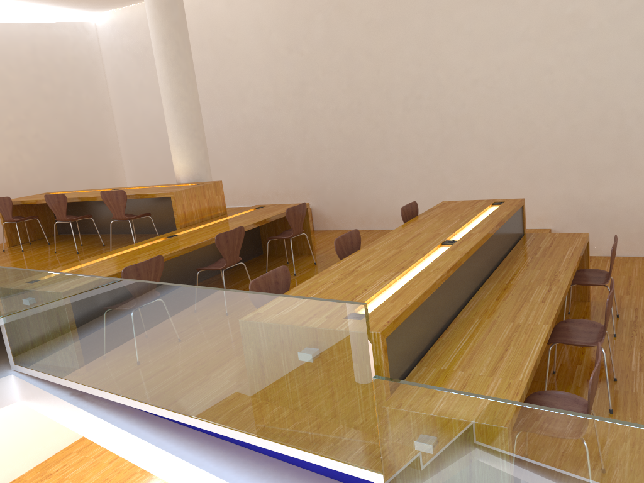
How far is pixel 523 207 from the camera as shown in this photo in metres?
5.00

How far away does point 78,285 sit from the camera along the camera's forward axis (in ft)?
11.2

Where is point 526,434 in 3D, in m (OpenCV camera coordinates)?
(0.72, 0.68, 1.97)

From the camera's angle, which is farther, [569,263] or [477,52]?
[477,52]

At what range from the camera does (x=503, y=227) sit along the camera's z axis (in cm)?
436

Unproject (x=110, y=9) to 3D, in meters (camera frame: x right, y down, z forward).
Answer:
(-3.34, -3.65, 8.79)

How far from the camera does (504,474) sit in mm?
2062

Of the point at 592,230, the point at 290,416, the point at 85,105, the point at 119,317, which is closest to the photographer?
the point at 290,416

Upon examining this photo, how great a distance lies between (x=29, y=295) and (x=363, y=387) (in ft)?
8.61

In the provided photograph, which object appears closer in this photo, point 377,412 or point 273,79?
point 377,412

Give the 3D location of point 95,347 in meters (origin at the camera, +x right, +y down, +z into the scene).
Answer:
(-1.42, 0.66, 3.48)

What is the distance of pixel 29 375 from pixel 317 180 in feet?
14.9

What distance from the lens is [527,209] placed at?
640 centimetres

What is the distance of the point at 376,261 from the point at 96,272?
7.05 feet

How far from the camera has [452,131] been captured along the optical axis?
6611 mm

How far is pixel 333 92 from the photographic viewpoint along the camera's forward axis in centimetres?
726

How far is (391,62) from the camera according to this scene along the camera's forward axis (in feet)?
22.2

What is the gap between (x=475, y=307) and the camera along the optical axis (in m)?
3.38

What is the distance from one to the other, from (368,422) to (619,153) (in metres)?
4.80

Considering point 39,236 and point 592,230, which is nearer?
point 592,230

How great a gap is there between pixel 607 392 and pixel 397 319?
1743 millimetres

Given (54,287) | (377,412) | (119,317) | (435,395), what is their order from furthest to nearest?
(54,287), (119,317), (377,412), (435,395)

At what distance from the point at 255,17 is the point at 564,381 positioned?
612cm
